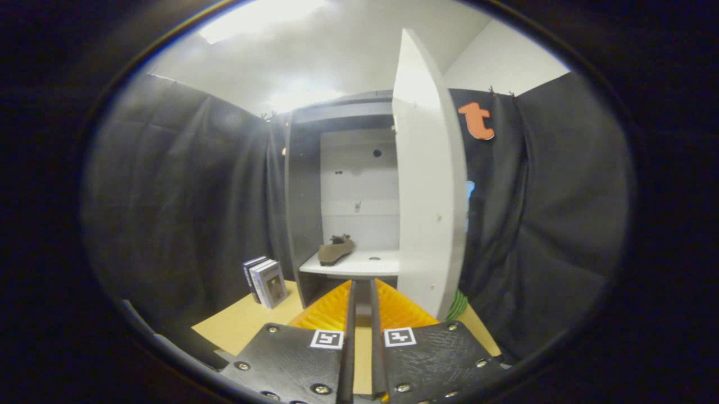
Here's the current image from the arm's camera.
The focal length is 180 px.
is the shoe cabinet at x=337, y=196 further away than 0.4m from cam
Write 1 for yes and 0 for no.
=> 1
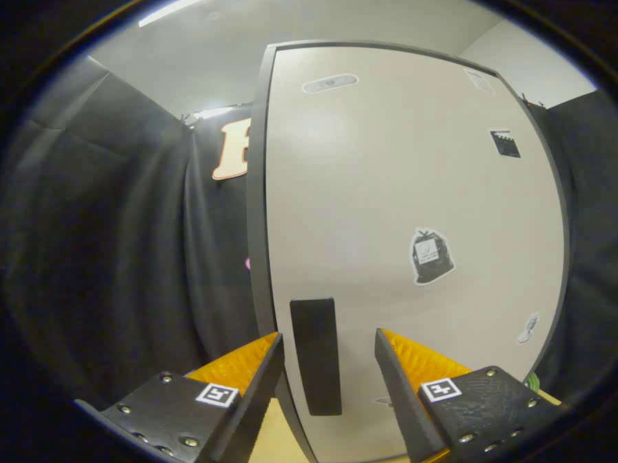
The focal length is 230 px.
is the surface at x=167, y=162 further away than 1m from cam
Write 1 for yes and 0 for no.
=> 0
